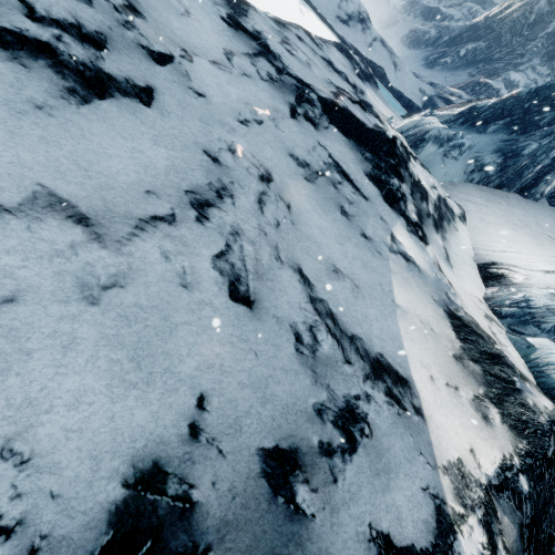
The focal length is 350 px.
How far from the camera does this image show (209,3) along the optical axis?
35.6 ft

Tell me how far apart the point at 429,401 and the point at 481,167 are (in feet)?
59.6

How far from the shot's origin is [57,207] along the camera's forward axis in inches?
147

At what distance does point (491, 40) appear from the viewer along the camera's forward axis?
54024mm

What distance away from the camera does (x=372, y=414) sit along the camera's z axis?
4.80 meters

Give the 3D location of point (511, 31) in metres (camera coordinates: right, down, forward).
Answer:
(34.66, -36.69, 52.79)

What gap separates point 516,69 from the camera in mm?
50735

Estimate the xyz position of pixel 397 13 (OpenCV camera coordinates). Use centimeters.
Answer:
(2177, -4834, 6378)

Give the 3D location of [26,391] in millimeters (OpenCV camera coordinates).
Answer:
(-1990, 896, 2751)

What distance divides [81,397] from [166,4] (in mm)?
9719

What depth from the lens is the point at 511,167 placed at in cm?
1984

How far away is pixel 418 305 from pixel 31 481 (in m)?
7.88

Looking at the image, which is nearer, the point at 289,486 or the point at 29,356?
the point at 29,356

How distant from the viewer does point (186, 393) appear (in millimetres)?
3562

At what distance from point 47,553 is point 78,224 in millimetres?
2873

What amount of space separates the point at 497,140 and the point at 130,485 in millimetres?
24490

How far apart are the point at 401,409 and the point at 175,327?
11.6ft

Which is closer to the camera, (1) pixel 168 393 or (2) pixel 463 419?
(1) pixel 168 393

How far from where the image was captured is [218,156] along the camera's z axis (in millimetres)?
6411

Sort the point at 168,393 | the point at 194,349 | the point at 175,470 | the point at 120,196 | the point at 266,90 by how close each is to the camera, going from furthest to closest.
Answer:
the point at 266,90
the point at 120,196
the point at 194,349
the point at 168,393
the point at 175,470

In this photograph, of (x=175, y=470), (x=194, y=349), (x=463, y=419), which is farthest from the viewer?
(x=463, y=419)

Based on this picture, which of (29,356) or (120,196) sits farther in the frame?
(120,196)

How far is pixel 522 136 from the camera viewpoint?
20.6 metres
